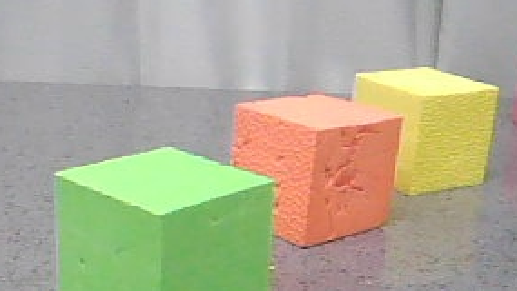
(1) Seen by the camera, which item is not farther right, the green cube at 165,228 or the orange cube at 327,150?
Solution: The green cube
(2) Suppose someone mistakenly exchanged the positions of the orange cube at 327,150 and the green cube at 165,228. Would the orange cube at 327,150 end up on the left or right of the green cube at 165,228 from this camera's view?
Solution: Left
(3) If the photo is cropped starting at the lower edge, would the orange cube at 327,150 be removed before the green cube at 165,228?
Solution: No
